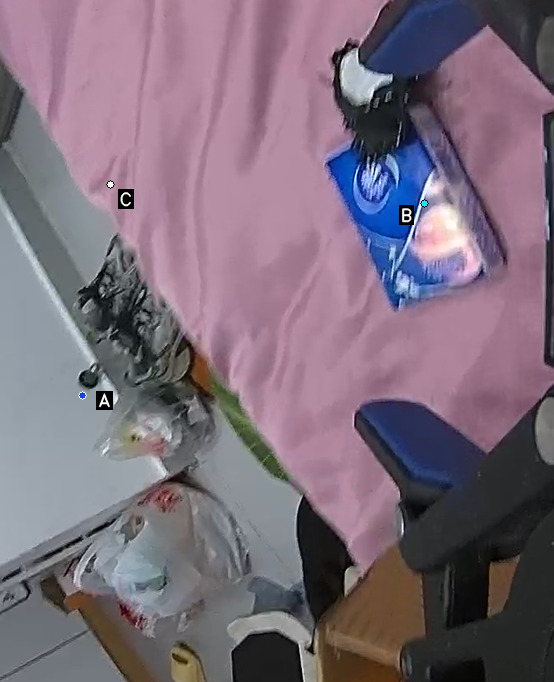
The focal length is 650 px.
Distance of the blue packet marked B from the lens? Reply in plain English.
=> The blue packet marked B sits about 24.2 centimetres away.
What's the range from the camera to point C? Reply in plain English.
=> About 40.8 centimetres from the camera.
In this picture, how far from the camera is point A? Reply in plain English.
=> Point A sits about 134.5 centimetres away.
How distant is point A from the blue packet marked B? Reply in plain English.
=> About 121.1 centimetres apart.
